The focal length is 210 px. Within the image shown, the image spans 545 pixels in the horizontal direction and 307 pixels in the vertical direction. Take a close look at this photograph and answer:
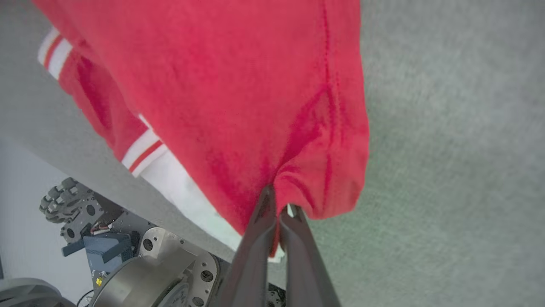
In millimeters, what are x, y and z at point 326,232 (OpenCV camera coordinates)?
(35, 51, 136)

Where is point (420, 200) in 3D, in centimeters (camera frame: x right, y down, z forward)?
(8.0, 2.6, 11.3)

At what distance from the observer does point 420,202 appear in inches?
4.47

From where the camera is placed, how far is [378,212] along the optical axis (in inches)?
4.87

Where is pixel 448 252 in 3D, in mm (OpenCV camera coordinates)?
(102, 57, 118)

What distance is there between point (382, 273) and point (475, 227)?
0.198 feet

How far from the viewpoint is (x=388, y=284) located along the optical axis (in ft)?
0.447

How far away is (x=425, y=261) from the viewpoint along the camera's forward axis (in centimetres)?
12.5

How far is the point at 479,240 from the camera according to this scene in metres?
0.111

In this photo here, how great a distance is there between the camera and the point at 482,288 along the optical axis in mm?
119

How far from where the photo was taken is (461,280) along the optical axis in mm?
122

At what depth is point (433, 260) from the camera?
12.3cm

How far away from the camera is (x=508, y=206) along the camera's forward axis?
0.102 meters

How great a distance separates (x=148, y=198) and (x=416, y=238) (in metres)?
0.187
